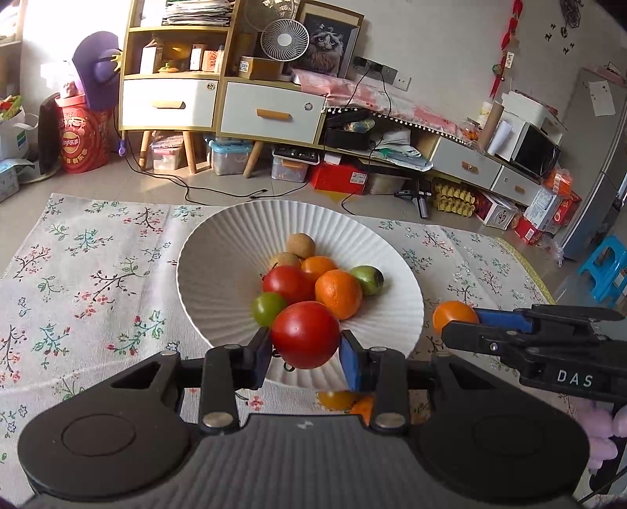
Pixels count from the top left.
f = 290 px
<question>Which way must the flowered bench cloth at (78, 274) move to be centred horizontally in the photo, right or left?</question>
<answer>right</answer>
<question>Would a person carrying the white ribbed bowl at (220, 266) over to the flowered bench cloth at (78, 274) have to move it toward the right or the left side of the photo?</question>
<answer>left</answer>
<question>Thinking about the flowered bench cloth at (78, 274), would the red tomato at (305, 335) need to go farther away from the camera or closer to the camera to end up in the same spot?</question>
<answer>farther</answer>
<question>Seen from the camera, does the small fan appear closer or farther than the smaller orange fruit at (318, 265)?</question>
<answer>farther</answer>
